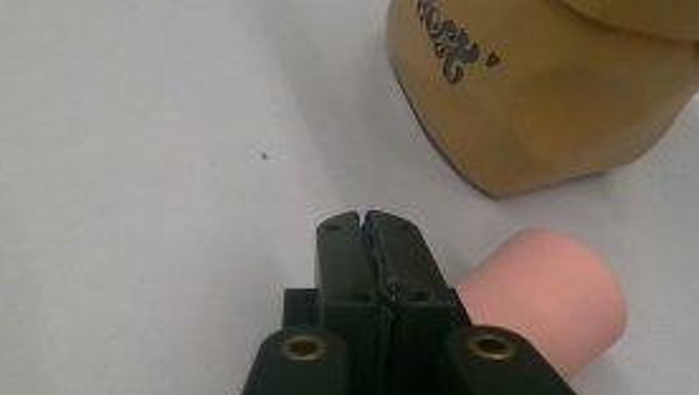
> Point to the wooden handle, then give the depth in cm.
No wooden handle in view, so I can't say.
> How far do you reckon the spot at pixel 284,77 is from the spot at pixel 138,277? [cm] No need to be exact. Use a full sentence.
Measured in 3D, the distance from the spot at pixel 284,77 to the spot at pixel 138,277 is 8 cm.
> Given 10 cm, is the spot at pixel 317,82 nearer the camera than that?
No
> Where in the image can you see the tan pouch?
568,59
